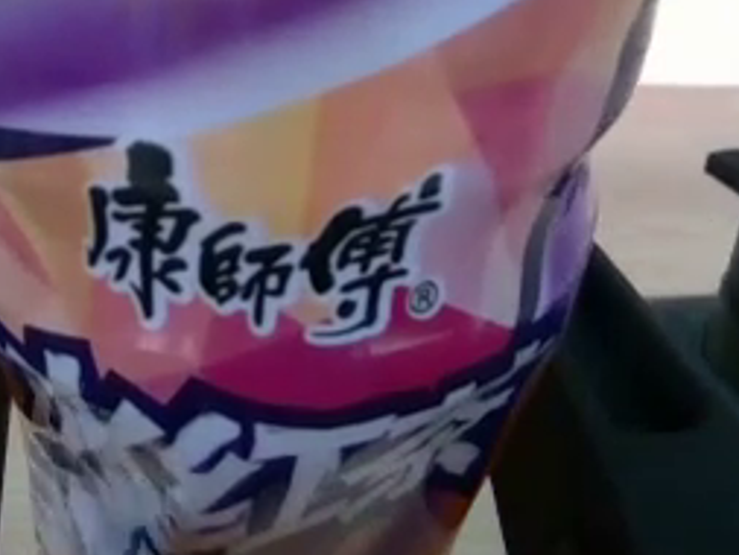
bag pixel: not in this picture
estimated 3D distance, the surface at (4, 203) to the bottle near (255, 293): 20 mm
